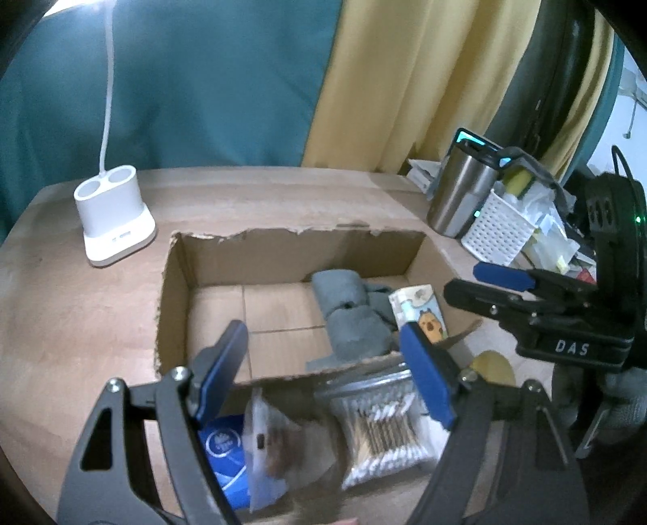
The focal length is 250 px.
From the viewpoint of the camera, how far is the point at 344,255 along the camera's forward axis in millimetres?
245

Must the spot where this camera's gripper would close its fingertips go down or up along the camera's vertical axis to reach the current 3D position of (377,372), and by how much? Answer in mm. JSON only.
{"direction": "down", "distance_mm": 54}

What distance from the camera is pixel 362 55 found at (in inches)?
11.60

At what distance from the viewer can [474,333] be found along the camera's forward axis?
0.258m

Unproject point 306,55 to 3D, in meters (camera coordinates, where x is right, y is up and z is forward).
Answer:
(-0.024, 0.318, 0.287)

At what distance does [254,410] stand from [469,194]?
392 millimetres

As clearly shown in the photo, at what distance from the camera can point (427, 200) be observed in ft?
1.576

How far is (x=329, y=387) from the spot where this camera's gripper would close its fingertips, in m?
0.072

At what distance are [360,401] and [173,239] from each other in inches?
7.47

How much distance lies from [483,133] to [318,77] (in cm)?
42.0

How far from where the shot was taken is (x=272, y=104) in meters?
0.345

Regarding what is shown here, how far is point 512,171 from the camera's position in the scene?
29.4 cm

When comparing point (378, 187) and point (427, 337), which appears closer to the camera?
point (427, 337)

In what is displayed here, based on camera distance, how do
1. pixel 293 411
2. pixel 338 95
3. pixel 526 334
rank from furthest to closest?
pixel 338 95, pixel 293 411, pixel 526 334

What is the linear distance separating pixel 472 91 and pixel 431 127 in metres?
0.151

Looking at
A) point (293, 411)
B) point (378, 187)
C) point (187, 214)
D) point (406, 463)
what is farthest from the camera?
point (378, 187)

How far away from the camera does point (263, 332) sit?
209 millimetres

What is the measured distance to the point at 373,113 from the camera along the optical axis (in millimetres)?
389

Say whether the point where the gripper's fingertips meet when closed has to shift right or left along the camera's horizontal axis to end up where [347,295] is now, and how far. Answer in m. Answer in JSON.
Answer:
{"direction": "right", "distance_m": 0.022}

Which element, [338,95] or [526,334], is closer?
[526,334]

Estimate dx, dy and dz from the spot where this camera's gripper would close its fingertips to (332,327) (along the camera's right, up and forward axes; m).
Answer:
(0.009, -0.021, 0.070)

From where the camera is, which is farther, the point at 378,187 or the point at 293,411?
the point at 378,187

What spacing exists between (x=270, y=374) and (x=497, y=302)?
0.566ft

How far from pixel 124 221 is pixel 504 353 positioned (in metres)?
0.514

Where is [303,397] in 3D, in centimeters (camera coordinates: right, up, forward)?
(-1.5, -11.0, 17.7)

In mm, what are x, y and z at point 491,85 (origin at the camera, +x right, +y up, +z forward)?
(379, 389, 346)

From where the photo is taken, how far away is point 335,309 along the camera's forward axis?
20.8 centimetres
